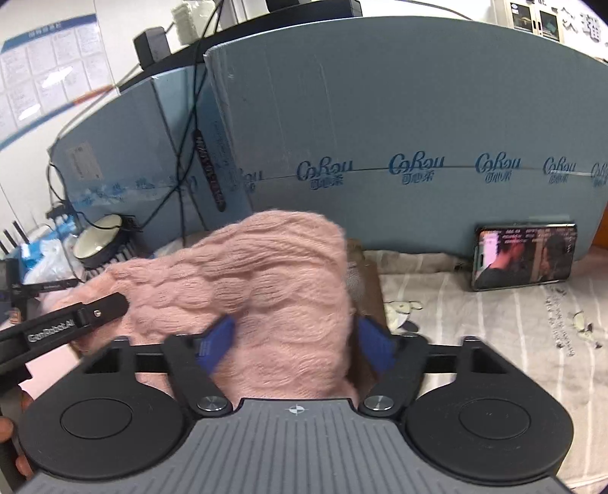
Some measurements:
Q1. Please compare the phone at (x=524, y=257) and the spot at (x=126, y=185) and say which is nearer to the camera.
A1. Should be the phone at (x=524, y=257).

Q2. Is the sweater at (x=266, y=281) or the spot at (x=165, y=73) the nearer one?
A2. The sweater at (x=266, y=281) is in front.

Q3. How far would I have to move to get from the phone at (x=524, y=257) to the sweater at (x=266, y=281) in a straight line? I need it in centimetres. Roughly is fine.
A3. ~30 cm

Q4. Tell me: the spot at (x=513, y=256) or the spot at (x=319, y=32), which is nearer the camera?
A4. The spot at (x=319, y=32) is in front.

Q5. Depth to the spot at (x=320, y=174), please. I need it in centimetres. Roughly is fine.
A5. The camera is 26 cm from the spot at (x=320, y=174).

